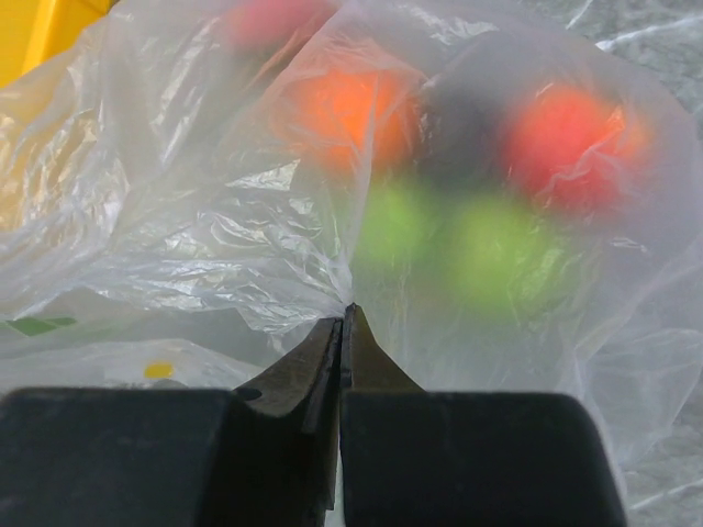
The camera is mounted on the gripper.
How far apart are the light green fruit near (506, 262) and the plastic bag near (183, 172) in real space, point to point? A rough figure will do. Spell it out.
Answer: two hundred thirty-two millimetres
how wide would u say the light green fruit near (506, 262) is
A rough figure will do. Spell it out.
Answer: eighty-two millimetres
